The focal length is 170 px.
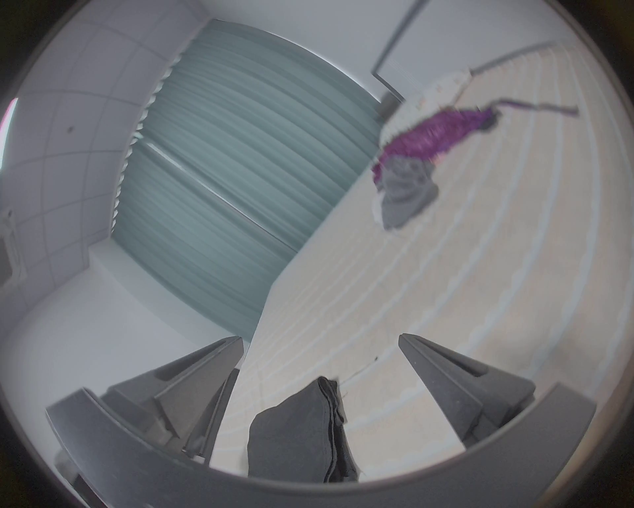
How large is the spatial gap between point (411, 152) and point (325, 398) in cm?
62.4

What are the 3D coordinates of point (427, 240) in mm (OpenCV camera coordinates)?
(221, -28, 305)

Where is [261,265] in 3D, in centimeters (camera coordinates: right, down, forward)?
(-60.6, 12.2, 183.8)

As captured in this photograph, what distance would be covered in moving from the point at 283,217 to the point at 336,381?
1.546 meters

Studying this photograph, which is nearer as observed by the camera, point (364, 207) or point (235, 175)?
point (364, 207)

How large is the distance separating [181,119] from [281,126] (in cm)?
111.6

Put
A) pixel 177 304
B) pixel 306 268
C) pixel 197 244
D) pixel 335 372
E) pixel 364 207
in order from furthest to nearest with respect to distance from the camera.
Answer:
pixel 177 304 → pixel 197 244 → pixel 306 268 → pixel 364 207 → pixel 335 372

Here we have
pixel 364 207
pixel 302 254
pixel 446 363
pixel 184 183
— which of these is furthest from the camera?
pixel 184 183

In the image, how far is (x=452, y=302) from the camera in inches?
7.76

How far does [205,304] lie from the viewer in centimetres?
201.7

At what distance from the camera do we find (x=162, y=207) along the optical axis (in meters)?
1.516

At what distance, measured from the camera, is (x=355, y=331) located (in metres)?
0.329

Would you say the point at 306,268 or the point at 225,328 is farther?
the point at 225,328

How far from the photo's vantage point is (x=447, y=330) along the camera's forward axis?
0.592ft

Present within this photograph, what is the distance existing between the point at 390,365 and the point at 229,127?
195.7 centimetres

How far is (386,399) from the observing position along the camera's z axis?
184mm

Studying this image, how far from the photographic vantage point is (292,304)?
768 mm

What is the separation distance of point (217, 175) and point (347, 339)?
1.799 metres

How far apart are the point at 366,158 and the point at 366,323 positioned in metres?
1.599

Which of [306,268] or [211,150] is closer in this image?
[306,268]

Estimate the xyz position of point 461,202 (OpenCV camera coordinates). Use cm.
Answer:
(28.3, -10.0, 26.5)

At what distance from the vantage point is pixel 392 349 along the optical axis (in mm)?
234

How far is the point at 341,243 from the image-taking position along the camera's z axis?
2.322 ft
